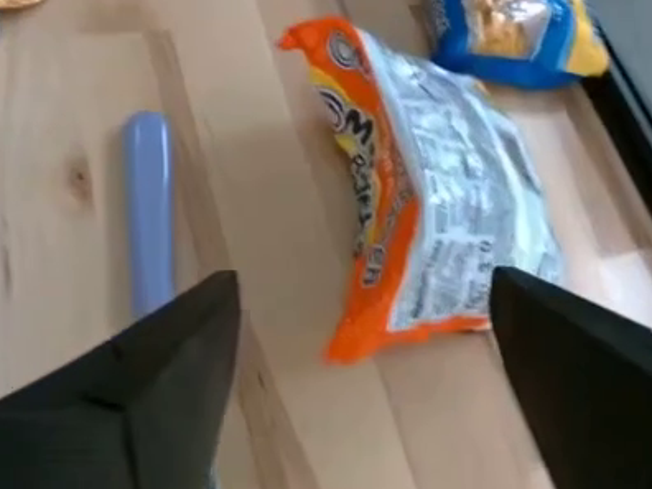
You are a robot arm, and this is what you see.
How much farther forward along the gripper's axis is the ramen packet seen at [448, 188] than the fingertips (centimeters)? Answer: Around 7.3 centimeters to go.
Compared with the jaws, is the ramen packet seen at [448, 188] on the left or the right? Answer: My answer: right.
